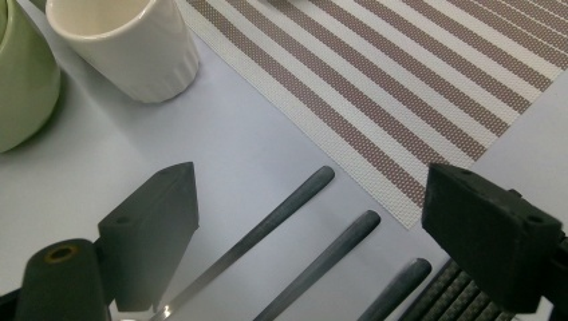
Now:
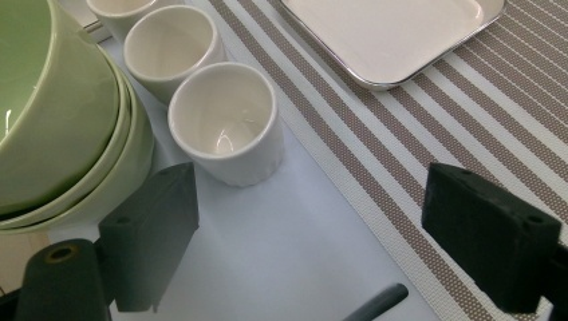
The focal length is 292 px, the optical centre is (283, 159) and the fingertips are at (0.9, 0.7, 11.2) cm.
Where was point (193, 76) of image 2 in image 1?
out of view
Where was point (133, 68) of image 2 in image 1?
out of view
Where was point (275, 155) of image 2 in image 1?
[183, 57]
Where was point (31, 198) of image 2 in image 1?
out of view
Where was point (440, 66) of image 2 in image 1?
out of view
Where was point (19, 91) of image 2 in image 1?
out of view
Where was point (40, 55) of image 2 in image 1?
out of view
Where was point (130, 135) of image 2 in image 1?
[8, 28]
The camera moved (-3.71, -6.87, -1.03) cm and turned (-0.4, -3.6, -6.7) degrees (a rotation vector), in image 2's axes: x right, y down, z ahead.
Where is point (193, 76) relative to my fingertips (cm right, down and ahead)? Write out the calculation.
Match in image 1: out of view, so can't triangulate
Estimated depth ≈ 17.3 cm
Right of the camera = (x - centre x) · depth / focal length = (193 - 283) · 17.3 / 292 = -5.3 cm
Down from the camera = (y - centre y) · depth / focal length = (76 - 159) · 17.3 / 292 = -4.9 cm
Offset = (right, down, depth) - fingertips = (-5.3, -4.9, 17.3) - (0.9, 0.7, 11.2) = (-6.2, -5.6, 6.1) cm
Would closing now pinch that exact spot? no
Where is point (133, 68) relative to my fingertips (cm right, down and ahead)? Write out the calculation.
Match in image 1: out of view, so can't triangulate
Estimated depth ≈ 18.1 cm
Right of the camera = (x - centre x) · depth / focal length = (133 - 283) · 18.1 / 292 = -9.3 cm
Down from the camera = (y - centre y) · depth / focal length = (68 - 159) · 18.1 / 292 = -5.6 cm
Offset = (right, down, depth) - fingertips = (-9.3, -5.6, 18.1) - (0.9, 0.7, 11.2) = (-10.2, -6.3, 6.9) cm
Would closing now pinch that exact spot? no
